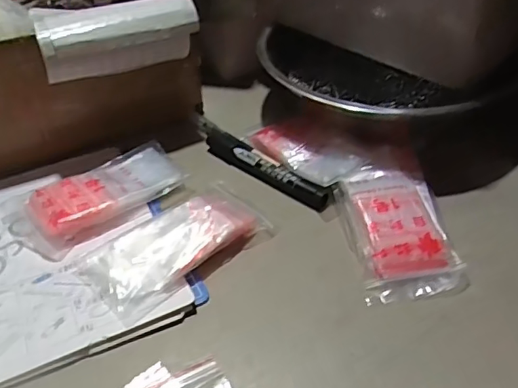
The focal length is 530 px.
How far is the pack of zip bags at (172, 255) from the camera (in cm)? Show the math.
Endpoints: (101, 298), (241, 200)
Physical span ≈ 13.0 cm
Span in the image = √((241 - 101)² + (298 - 200)²) = 171 px
Depth = focal length · physical span / span in the image = 530 · 13.0 / 171 = 40.3 cm
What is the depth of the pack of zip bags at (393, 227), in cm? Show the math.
Endpoints: (373, 165), (415, 300)
Physical span ≈ 10.8 cm
Span in the image = √((415 - 373)² + (300 - 165)²) = 141 px
Depth = focal length · physical span / span in the image = 530 · 10.8 / 141 = 40.6 cm
